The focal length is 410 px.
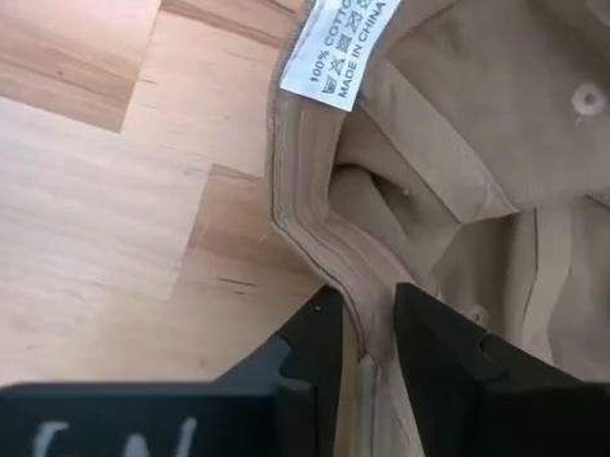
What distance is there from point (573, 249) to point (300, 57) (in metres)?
0.120

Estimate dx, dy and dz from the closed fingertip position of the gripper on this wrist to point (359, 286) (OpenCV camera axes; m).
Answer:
(-0.003, -0.005, 0.000)

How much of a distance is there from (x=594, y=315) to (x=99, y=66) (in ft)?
0.628

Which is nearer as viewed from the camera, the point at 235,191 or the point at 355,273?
the point at 355,273

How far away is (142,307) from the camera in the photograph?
0.134m

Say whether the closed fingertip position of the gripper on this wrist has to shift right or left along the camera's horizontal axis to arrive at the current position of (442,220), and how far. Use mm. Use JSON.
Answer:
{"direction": "right", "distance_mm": 27}

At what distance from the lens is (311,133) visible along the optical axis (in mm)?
107

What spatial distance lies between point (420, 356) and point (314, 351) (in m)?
0.027

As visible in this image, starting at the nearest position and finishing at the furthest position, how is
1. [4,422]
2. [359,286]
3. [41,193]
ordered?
[4,422] < [359,286] < [41,193]

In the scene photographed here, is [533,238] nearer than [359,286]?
No

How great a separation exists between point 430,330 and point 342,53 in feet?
0.223

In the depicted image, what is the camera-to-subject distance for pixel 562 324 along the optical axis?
0.144 m

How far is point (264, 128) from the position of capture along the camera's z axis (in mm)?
138

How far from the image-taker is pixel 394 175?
5.02 inches

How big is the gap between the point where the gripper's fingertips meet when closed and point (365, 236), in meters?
0.023

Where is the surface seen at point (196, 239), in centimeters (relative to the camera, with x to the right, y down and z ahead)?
(-3.5, 0.4, 13.6)

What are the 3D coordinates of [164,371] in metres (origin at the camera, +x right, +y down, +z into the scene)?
(-0.045, 0.046, 0.135)

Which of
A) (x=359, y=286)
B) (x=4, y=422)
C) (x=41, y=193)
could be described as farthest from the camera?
(x=41, y=193)

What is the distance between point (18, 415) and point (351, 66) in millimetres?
93

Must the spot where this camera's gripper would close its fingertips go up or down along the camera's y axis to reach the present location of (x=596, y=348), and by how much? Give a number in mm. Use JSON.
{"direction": "down", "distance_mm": 25}

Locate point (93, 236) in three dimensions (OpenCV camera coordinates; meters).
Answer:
(-0.065, 0.003, 0.131)

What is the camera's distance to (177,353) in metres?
0.135

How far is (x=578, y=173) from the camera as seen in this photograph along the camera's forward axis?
0.124 meters

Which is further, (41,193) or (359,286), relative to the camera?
(41,193)

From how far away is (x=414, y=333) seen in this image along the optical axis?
8.6 centimetres

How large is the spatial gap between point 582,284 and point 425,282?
0.066 metres

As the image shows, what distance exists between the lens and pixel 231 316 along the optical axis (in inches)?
5.42
